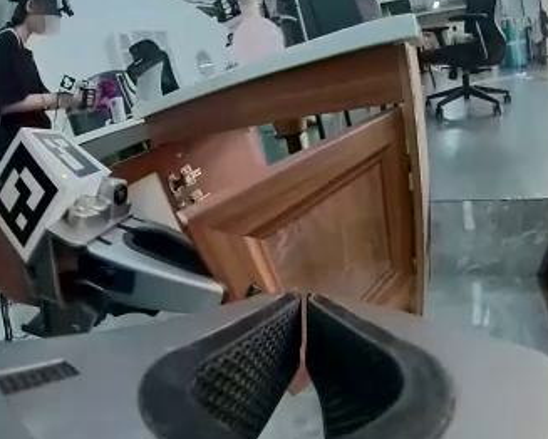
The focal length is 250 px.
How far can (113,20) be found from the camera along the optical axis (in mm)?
2755

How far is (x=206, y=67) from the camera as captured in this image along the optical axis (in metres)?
4.334

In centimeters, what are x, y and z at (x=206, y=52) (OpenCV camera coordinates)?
(-142.7, -325.7, 431.5)

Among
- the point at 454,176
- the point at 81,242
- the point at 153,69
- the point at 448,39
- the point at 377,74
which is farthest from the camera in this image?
the point at 153,69

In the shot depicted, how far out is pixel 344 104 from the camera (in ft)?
0.987

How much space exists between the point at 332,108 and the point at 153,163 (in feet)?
1.489

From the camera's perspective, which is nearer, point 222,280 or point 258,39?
point 222,280

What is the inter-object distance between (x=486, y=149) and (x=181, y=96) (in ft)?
3.862

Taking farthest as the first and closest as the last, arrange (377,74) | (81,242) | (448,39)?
(448,39) → (377,74) → (81,242)

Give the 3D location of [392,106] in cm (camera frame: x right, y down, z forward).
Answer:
(14.8, -13.8, 27.1)

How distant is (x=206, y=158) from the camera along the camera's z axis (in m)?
0.717

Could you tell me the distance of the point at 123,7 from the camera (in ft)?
9.266

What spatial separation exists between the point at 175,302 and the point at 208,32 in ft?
19.265

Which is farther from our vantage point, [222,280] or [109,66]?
[109,66]

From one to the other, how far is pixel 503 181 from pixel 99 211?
1004 mm

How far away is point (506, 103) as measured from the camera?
1281mm

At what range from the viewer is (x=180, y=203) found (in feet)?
2.138

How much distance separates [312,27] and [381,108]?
0.826m

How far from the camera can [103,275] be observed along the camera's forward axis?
0.540 ft

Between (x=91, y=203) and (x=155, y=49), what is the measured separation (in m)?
2.309

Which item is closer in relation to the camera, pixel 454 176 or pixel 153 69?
pixel 454 176

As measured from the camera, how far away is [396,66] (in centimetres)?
23.9

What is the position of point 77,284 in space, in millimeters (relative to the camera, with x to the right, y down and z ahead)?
(-140, 51, 162)
